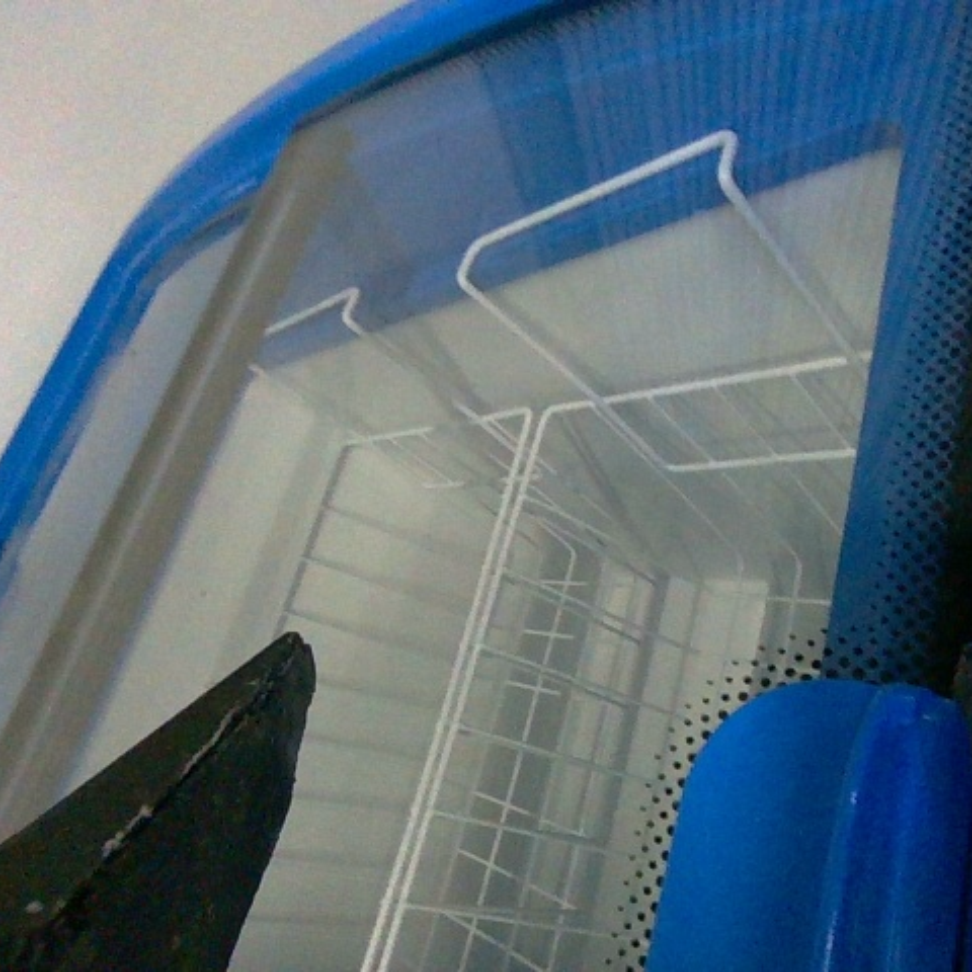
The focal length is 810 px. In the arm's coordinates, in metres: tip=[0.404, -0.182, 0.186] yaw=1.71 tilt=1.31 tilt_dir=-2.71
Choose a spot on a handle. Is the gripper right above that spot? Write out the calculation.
Handle: at (825, 831)
Where the gripper would land: (746, 722)
Gap right in the picture ≈ 0.010 m
Gap up in the picture ≈ -0.017 m
Picture right, in the arm's axes = (cos(yaw), sin(yaw)) = (cos(1.71), sin(1.71)) = (-0.139, 0.990)
Picture up, in the arm's axes = (-sin(yaw), cos(yaw)) = (-0.990, -0.139)
Move = gap right × picture right + gap up × picture up = 0.010 × (-0.139, 0.990) + (-0.017) × (-0.990, -0.139) = (0.015, 0.012) m
Goal = tip + move = (0.404, -0.182) + (0.015, 0.012) = (0.419, -0.170) m
Length of the move = √(0.015² + 0.012²) = 0.019 m
Lined up (within 0.02 m)? 0.019 < 0.02, so yes
